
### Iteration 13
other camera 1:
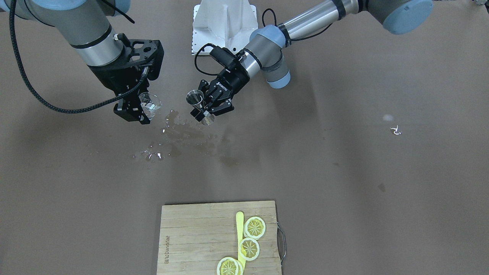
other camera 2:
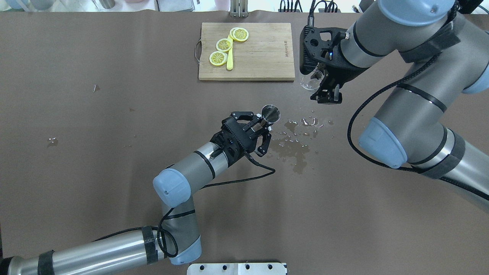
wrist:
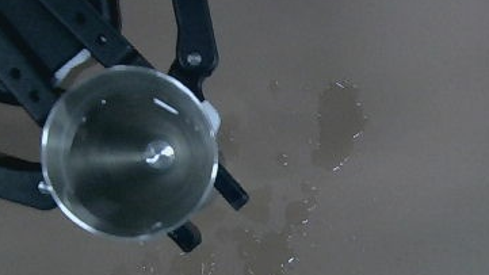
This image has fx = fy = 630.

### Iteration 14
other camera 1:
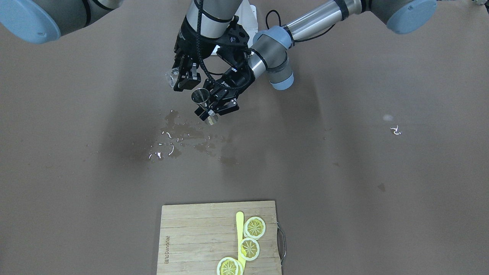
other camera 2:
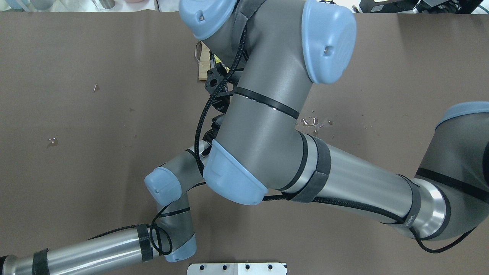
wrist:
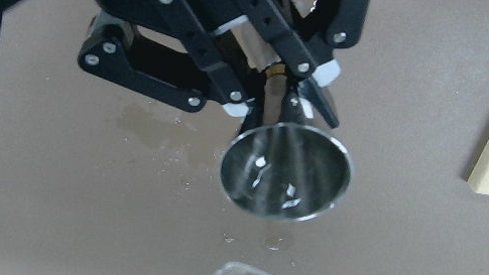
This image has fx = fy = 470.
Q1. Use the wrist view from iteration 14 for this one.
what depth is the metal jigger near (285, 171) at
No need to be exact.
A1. 179 mm.

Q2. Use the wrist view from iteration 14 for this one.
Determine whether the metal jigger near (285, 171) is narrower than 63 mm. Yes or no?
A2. Yes.

